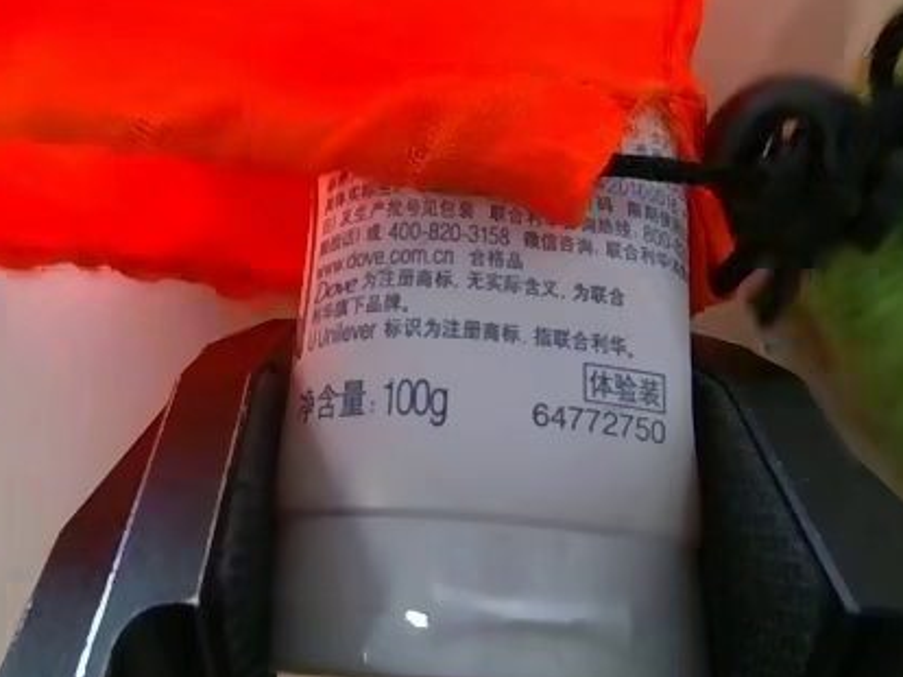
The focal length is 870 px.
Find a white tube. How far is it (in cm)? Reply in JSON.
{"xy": [489, 461], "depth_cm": 6.9}
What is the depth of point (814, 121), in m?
0.08
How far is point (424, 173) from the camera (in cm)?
7.8
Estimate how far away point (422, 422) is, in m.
0.07
